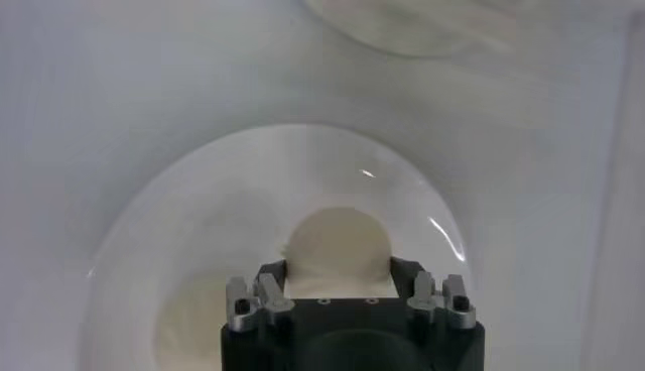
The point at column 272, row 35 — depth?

From the lens, the point at column 272, row 35 is about 0.275 metres away.

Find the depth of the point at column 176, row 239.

Measured from the camera, the point at column 176, row 239 is 0.253 metres away.

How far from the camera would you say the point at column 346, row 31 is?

Seen from the camera, the point at column 346, row 31 lies at a depth of 0.288 metres.

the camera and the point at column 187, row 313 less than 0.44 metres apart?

Yes.

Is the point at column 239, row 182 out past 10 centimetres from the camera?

Yes.

